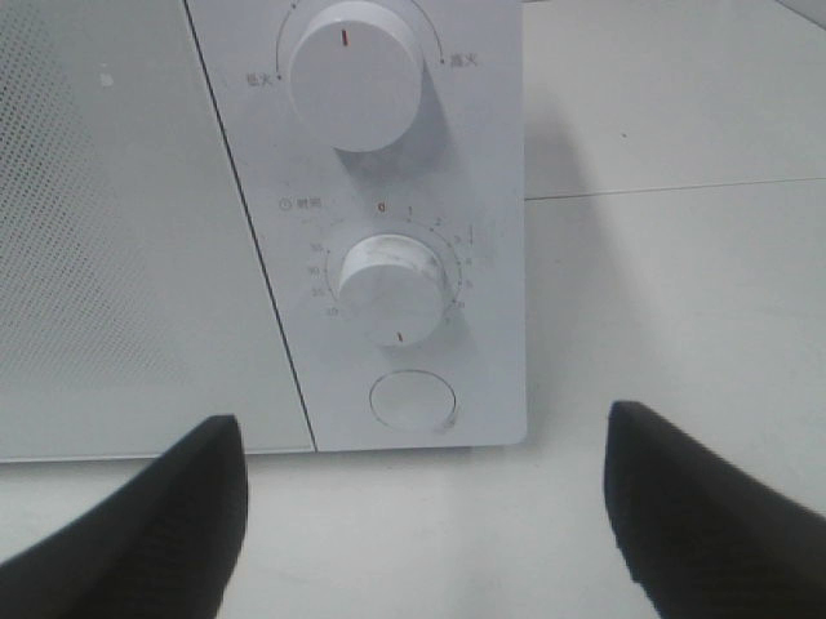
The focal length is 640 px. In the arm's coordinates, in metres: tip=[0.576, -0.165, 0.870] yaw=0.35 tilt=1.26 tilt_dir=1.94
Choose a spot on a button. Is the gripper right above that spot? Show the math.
Button: pixel (413, 399)
Spot straight below the gripper: below the image
Gap right in the image ≈ -0.002 m
Gap up in the image ≈ 0.102 m
Image right, in the arm's axes = (cos(yaw), sin(yaw)) = (cos(0.35), sin(0.35)) = (0.939, 0.343)
Image up, in the arm's axes = (-sin(yaw), cos(yaw)) = (-0.343, 0.939)
Move = gap right × image right + gap up × image up = -0.002 × (0.939, 0.343) + 0.102 × (-0.343, 0.939) = (-0.037, 0.095) m
Target = tip + move = (0.576, -0.165) + (-0.037, 0.095) = (0.539, -0.070) m
Length of the move = √((-0.037)² + 0.095²) = 0.102 m
Lined up (within 0.02 m)? 0.102 ≥ 0.02, so no
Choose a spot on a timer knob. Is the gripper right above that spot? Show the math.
Timer knob: pixel (391, 285)
Spot straight below the gripper: below the image
Gap right in the image ≈ -0.007 m
Gap up in the image ≈ 0.091 m
Image right, in the arm's axes = (cos(yaw), sin(yaw)) = (cos(0.35), sin(0.35)) = (0.939, 0.343)
Image up, in the arm's axes = (-sin(yaw), cos(yaw)) = (-0.343, 0.939)
Move = gap right × image right + gap up × image up = -0.007 × (0.939, 0.343) + 0.091 × (-0.343, 0.939) = (-0.038, 0.083) m
Target = tip + move = (0.576, -0.165) + (-0.038, 0.083) = (0.538, -0.082) m
Length of the move = √((-0.038)² + 0.083²) = 0.091 m
Lined up (within 0.02 m)? 0.091 ≥ 0.02, so no
